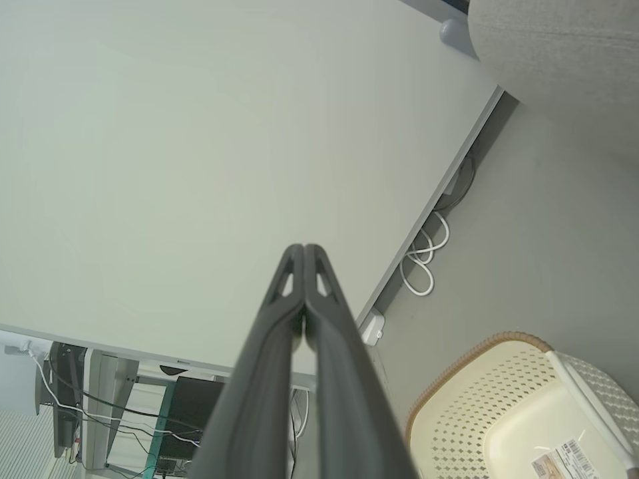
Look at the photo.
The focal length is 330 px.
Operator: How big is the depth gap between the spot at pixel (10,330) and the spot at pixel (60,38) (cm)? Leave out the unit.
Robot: 27.2
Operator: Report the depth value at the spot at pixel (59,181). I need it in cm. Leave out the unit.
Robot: 60.0
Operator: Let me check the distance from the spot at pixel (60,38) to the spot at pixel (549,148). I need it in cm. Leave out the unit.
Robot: 85.3
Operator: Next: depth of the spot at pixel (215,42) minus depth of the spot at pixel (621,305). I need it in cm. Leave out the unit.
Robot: 10.4
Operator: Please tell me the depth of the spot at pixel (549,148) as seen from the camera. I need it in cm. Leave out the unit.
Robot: 58.8
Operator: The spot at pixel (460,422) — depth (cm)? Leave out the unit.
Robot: 51.9
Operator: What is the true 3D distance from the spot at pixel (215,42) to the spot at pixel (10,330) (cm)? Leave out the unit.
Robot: 85.4
